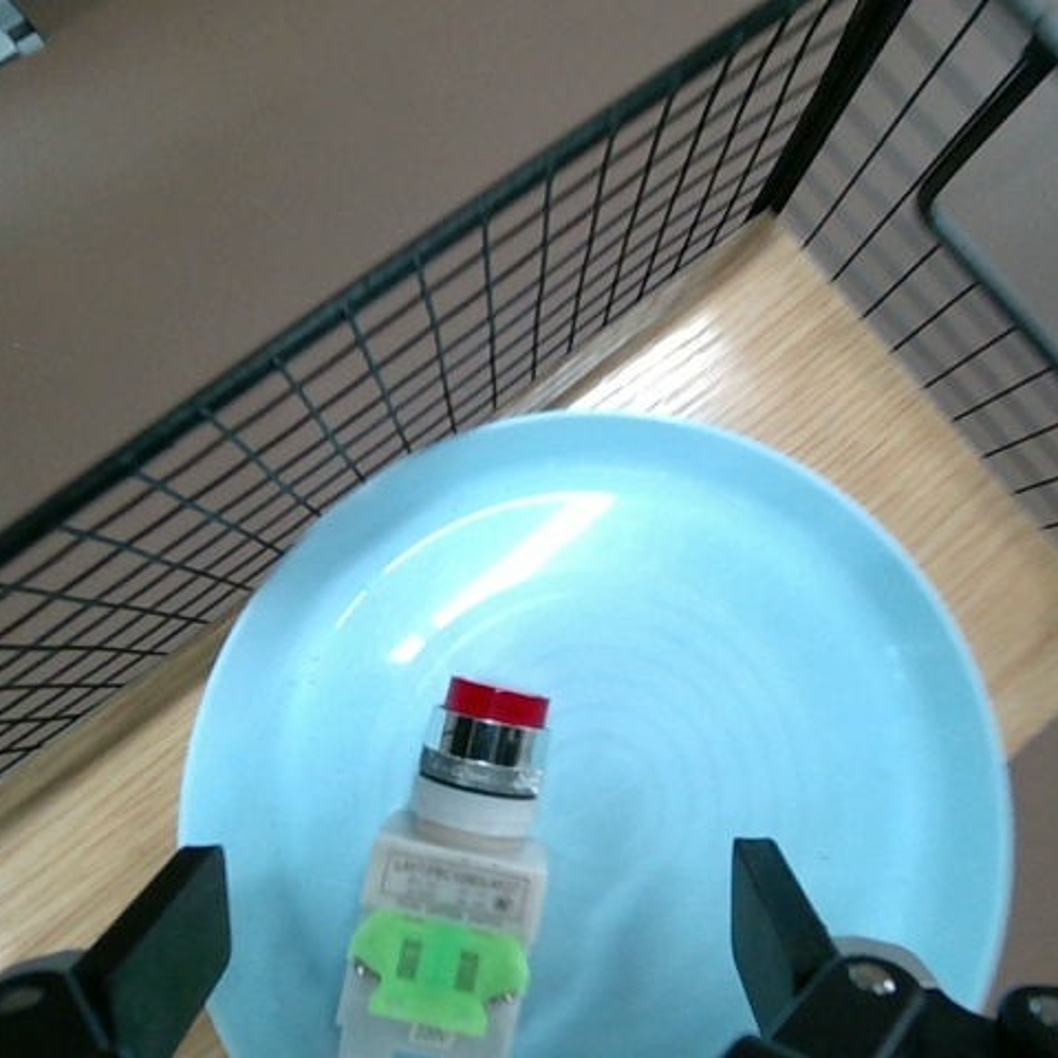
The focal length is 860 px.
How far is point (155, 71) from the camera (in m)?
0.406
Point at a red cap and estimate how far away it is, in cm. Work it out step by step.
Position in the image: (474, 699)
Edge pixels: (449, 693), (546, 716)
Size in the image = sqrt((546 - 449)^2 + (716 - 693)^2) = 100 px
True size: about 2.2 cm
Depth = focal length * true size / size in the image = 860 * 2.2 / 100 = 18.9 cm
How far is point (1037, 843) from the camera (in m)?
0.381
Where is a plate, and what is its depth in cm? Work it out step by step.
Position in the image: (754, 671)
Edge pixels: (195, 735), (997, 735)
Size in the image = 997 - 195 = 802 px
True size: about 18.6 cm
Depth = focal length * true size / size in the image = 860 * 18.6 / 802 = 19.9 cm
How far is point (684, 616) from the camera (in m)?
0.213
